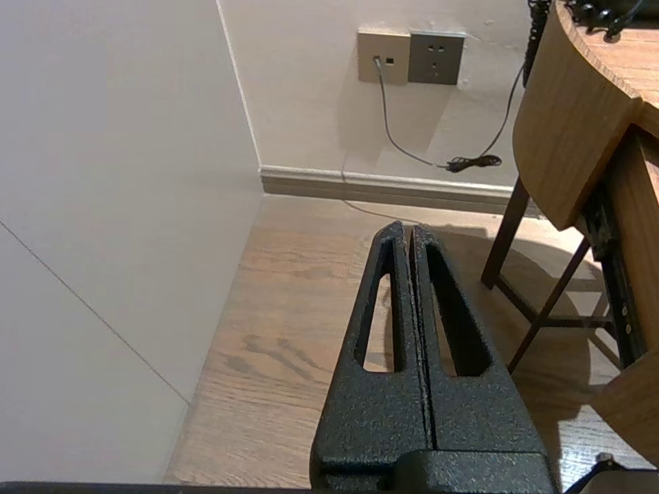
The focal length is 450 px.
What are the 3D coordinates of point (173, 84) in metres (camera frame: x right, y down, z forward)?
(-0.213, -0.224, 0.635)

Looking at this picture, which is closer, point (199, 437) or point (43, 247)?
point (43, 247)

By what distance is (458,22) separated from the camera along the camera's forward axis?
0.665 m

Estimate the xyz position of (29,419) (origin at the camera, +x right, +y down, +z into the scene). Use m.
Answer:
(-0.289, 0.168, 0.454)

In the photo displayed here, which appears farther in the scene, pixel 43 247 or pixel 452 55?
pixel 452 55

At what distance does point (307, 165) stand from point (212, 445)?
0.566 m

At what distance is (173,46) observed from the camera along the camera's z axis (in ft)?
2.055

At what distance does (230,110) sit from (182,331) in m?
0.395

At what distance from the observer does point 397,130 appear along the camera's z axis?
2.775 ft

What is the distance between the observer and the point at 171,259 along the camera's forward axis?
0.681m

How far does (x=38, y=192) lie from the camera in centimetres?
44.1

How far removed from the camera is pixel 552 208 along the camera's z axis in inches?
16.31

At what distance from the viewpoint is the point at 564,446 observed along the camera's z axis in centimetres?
67.1

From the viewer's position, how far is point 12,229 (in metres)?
0.418

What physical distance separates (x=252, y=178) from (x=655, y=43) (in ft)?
2.445

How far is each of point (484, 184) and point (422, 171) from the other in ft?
0.441

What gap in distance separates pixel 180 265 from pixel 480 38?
22.85 inches

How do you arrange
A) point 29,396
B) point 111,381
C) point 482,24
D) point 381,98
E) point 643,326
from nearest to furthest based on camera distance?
point 643,326, point 29,396, point 111,381, point 482,24, point 381,98

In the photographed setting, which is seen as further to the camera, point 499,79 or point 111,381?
point 499,79

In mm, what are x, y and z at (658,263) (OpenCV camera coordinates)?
(224, 11, 281)

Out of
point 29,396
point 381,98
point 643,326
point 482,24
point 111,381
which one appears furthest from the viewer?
point 381,98

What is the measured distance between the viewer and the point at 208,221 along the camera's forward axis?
2.559 ft

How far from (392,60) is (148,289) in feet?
1.683
